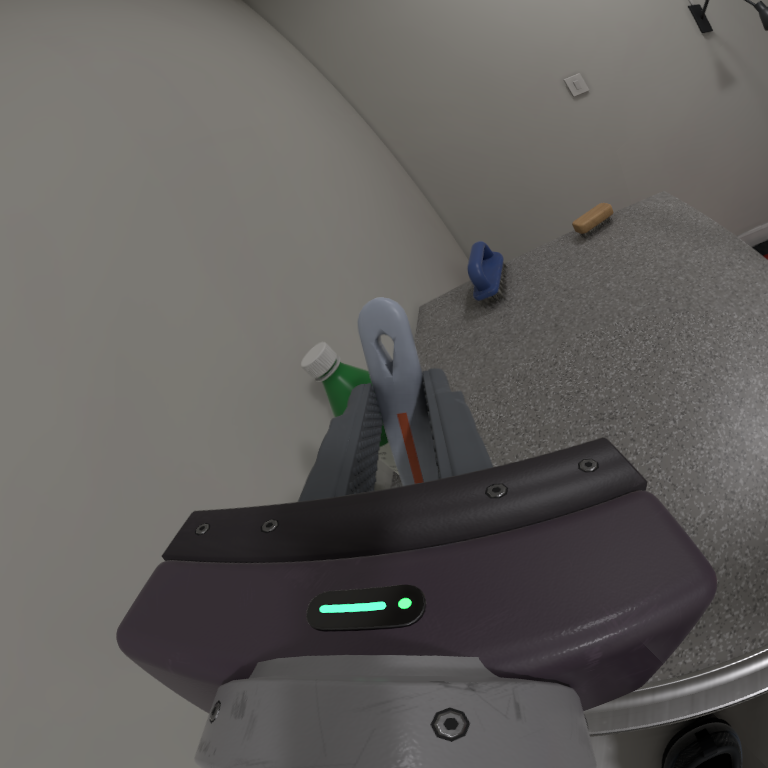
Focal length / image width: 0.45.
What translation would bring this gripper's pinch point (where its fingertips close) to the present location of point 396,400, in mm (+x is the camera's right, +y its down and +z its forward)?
(-3, 2, -6)

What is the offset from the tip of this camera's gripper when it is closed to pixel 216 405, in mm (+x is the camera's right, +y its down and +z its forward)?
(-164, 13, 106)

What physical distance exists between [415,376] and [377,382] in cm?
2.1

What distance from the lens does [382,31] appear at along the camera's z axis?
0.838 metres

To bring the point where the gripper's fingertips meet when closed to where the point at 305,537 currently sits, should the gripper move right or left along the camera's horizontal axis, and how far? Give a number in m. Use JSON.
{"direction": "left", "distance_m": 0.026}

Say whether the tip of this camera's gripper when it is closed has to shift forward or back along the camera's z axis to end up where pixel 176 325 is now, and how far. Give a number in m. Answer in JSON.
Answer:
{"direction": "forward", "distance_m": 0.095}

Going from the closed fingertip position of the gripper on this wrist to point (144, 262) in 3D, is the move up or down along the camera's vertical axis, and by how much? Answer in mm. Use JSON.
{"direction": "up", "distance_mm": 126}

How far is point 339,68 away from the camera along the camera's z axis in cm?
97.4

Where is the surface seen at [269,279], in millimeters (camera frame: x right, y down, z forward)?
(-145, -133, 407)

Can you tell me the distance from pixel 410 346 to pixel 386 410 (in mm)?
37

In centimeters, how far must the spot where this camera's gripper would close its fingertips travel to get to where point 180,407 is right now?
20.0

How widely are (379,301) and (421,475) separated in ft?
0.320

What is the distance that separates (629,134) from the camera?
36.19 inches

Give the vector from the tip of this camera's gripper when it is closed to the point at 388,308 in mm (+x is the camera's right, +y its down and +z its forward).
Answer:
(-7, -44, -18)

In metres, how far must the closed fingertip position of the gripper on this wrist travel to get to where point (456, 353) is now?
0.398

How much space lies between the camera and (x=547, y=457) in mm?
69

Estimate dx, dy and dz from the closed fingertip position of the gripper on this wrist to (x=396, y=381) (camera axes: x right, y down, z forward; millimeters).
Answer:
(-3, -8, -9)

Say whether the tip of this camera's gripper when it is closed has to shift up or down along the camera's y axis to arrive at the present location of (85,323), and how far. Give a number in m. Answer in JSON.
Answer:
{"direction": "up", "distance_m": 0.056}

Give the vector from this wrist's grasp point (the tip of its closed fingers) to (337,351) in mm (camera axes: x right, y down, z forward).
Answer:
(-74, -52, 285)

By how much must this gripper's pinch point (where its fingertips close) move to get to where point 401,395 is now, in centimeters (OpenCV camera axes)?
(-0.1, -0.1, -0.7)
